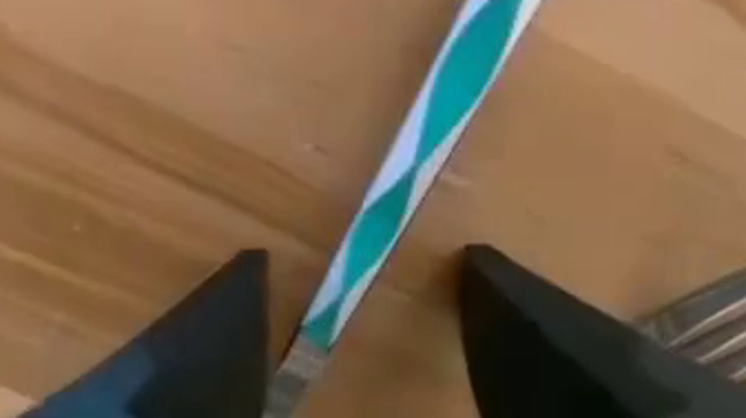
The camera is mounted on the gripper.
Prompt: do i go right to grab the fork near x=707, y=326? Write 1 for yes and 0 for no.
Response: 1

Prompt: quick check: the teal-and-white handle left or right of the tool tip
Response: right

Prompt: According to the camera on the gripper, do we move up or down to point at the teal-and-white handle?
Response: up

